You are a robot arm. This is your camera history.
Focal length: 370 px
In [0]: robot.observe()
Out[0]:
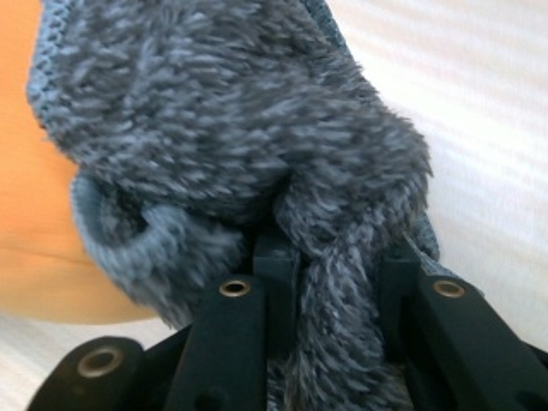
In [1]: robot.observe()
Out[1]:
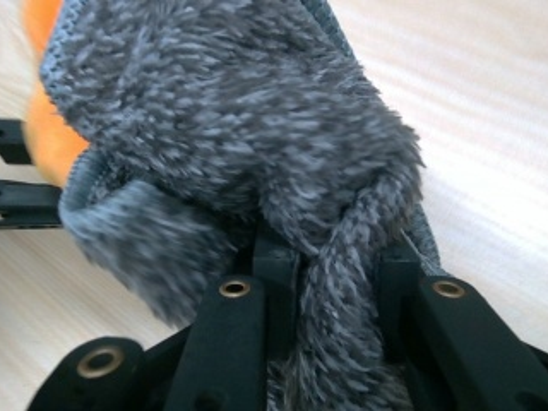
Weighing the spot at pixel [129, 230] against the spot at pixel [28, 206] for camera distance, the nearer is the spot at pixel [129, 230].
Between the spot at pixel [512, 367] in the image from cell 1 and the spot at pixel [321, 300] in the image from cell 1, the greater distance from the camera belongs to the spot at pixel [321, 300] in the image from cell 1.
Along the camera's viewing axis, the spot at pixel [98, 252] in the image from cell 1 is 8.8 centimeters out.
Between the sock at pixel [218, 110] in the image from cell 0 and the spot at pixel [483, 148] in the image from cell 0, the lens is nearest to the sock at pixel [218, 110] in the image from cell 0.
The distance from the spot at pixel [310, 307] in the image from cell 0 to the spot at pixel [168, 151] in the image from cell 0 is 4.3 centimeters.
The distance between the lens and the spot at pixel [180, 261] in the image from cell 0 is 8.4 centimeters.
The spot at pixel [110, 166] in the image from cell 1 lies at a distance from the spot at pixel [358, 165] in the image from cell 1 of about 6.0 centimeters.
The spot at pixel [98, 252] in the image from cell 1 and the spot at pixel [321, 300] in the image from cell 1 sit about 5.2 centimeters from each other.
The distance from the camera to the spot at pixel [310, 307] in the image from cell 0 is 7.8 centimeters.
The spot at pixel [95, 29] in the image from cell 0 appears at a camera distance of 7.7 centimeters.
